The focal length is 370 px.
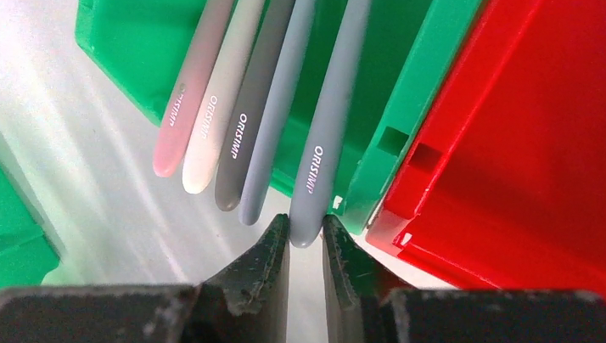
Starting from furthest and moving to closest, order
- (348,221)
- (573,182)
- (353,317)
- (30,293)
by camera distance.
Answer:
(573,182) → (348,221) → (353,317) → (30,293)

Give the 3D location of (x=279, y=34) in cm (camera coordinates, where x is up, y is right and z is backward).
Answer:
(5.3, -0.9, -14.3)

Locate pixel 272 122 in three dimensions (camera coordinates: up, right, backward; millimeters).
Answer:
(19, -12, -144)

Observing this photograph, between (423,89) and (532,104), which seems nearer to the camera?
(423,89)

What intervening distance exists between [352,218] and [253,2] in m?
0.090

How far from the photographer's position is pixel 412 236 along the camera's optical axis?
139 millimetres

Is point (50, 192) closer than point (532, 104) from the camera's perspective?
No

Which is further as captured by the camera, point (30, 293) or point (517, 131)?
point (517, 131)

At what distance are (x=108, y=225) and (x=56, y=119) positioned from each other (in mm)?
82

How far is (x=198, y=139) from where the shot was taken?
0.495 feet

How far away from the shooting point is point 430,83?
0.089 metres

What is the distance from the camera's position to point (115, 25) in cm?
13.6

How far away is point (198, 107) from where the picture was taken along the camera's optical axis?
0.153 metres

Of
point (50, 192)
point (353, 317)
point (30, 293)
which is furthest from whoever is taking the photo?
point (50, 192)

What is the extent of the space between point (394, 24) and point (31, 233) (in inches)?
11.84

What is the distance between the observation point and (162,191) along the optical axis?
0.774 feet

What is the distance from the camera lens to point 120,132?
0.237 m

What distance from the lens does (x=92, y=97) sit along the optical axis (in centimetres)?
23.8

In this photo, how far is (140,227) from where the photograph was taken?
0.252 metres

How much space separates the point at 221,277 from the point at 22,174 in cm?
28.7

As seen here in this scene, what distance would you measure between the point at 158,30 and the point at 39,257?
232mm

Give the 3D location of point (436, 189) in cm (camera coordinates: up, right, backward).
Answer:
(-0.9, 6.2, -16.9)

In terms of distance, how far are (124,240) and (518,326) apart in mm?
276
